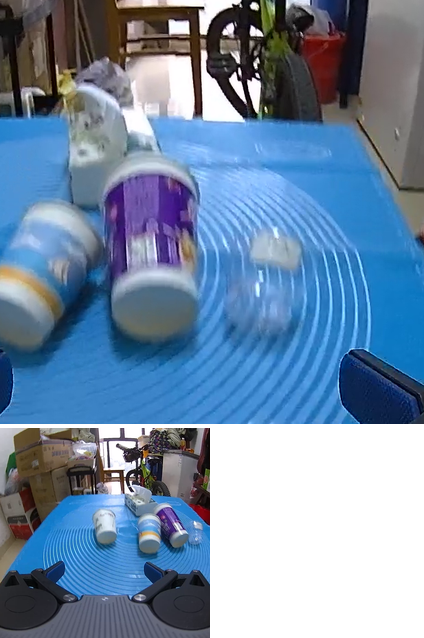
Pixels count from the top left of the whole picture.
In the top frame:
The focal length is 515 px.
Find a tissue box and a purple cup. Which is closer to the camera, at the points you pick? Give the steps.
Tissue box: at (96, 158), depth ≈ 45.5 cm
Purple cup: at (152, 238), depth ≈ 32.6 cm
Depths: 32.6 < 45.5
Answer: purple cup
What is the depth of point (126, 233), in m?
0.34
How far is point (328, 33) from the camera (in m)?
2.00
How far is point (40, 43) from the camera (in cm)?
153.3
